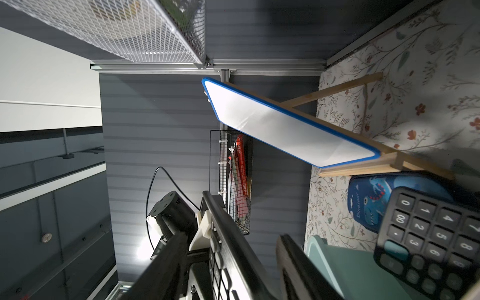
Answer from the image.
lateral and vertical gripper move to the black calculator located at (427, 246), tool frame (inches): 9.0 right, then 3.9 down
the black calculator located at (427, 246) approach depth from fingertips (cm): 6.8
